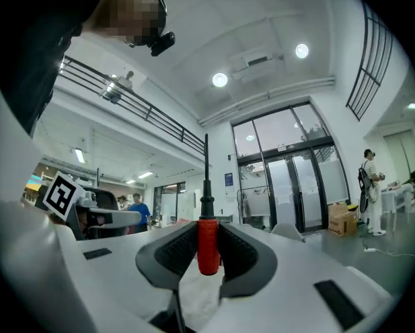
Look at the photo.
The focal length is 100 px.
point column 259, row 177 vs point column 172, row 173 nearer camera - point column 259, row 177
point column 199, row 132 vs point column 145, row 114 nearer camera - point column 145, row 114
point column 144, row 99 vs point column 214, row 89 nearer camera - point column 144, row 99
